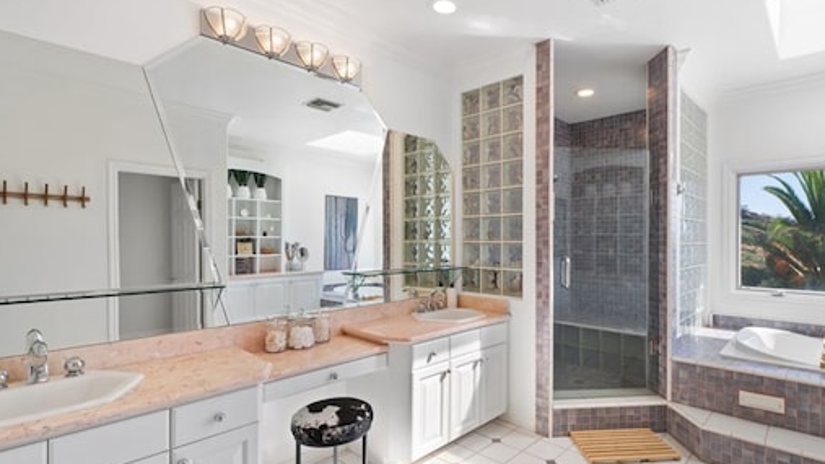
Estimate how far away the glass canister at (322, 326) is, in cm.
234.4
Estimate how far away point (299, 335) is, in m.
2.23
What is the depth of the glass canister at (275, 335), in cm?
213.5
